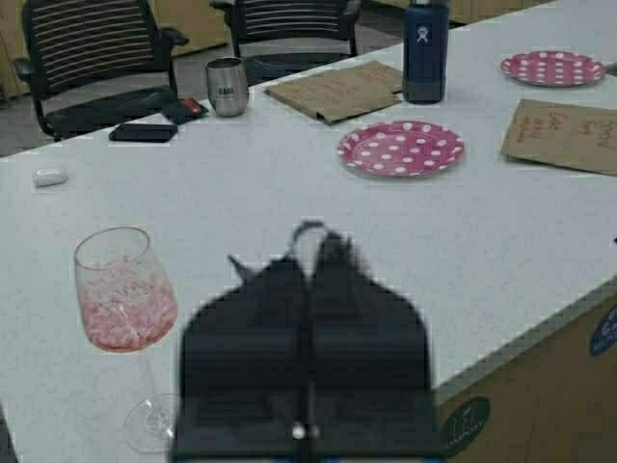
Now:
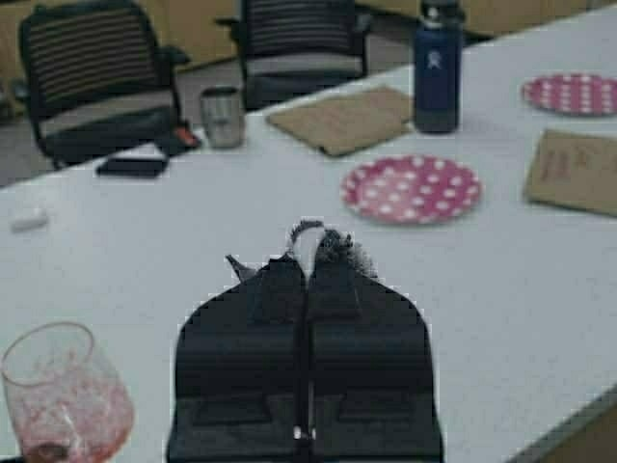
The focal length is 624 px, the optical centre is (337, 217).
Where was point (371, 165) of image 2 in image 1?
[365, 129]
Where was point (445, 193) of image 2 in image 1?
[432, 152]
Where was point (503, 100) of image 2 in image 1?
[485, 74]
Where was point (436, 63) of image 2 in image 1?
[424, 37]
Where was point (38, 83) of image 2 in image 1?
[40, 62]
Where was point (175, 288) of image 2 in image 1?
[192, 232]
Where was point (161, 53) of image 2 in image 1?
[160, 36]
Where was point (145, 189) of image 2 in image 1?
[155, 153]
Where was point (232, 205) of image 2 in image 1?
[239, 164]
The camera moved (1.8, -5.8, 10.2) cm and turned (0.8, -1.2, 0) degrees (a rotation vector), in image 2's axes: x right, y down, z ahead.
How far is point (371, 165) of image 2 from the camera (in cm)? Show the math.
Match in image 1: (365, 129)
Lens distortion: small
Corrected for the turn = (365, 129) rotated by (-0.8, 1.2, 0) degrees = (378, 138)
Parallax in y = 138 - 165 = -27 px
Pixels from centre = 138 - 217 = -79 px
Depth = (focal length * move down - pixels from centre * move ahead) / parallax = (624 * (-5.8) - (-79) * 10.2) / (-27) = (-3619.2 - (-805.8)) / (-27) = -2813.4 / (-27) = 104.2 cm
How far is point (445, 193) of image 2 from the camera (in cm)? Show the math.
Match in image 1: (432, 152)
Lens distortion: small
Corrected for the turn = (432, 152) rotated by (-0.8, 1.2, 0) degrees = (445, 161)
Parallax in y = 161 - 193 = -32 px
Pixels from centre = 161 - 217 = -56 px
Depth = (focal length * move down - pixels from centre * move ahead) / parallax = (624 * (-5.8) - (-56) * 10.2) / (-32) = (-3619.2 - (-571.2)) / (-32) = -3048 / (-32) = 95.2 cm
